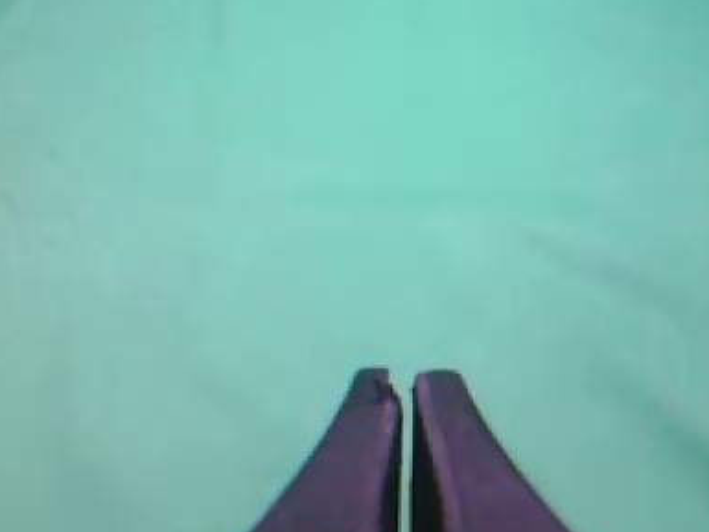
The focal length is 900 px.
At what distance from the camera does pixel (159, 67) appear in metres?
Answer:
0.507 meters or so.
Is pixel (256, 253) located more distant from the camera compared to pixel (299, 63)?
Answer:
No.
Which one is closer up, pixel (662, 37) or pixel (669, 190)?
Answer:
That would be pixel (669, 190).
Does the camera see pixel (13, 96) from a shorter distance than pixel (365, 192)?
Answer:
No.
